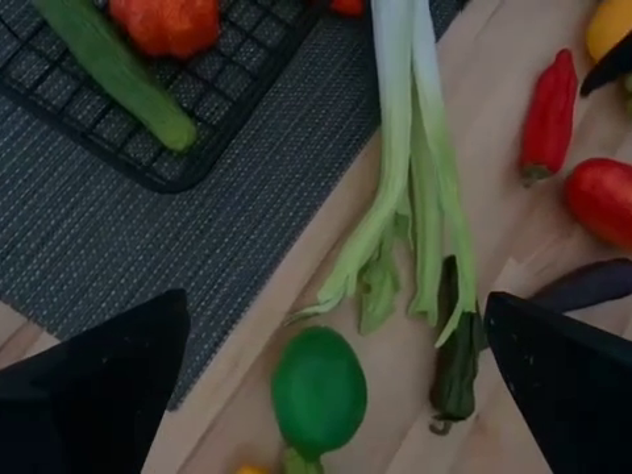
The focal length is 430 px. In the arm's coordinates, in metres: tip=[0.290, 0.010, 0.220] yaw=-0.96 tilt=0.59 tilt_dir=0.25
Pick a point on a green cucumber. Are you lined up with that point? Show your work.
Green cucumber: at (79, 24)
Going straight down, the gripper lands at: (251, 324)
Gap right in the picture ≈ -0.131 m
Gap up in the picture ≈ 0.205 m
Picture right, in the arm's axes = (cos(yaw), sin(yaw)) = (cos(-0.96), sin(-0.96)) = (0.574, -0.819)
Picture up, in the arm's axes = (-sin(yaw), cos(yaw)) = (0.819, 0.574)
Move = gap right × picture right + gap up × picture up = -0.131 × (0.574, -0.819) + 0.205 × (0.819, 0.574) = (0.093, 0.225) m
Target = tip + move = (0.290, 0.010) + (0.093, 0.225) = (0.383, 0.235) m
Distance to move = √(0.093² + 0.225²) = 0.243 m
Lined up (within 0.02 m)? 0.243 ≥ 0.02, so no
